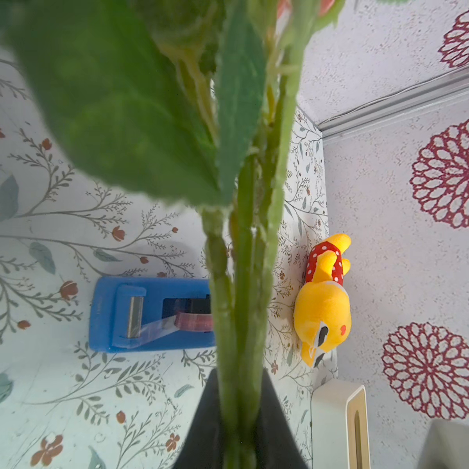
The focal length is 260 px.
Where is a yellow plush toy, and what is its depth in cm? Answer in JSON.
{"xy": [321, 305], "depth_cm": 38.7}
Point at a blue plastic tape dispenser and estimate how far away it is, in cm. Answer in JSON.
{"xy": [149, 315], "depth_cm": 19.4}
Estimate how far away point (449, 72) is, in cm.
52.0
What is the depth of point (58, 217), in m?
0.180
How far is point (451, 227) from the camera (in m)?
0.524
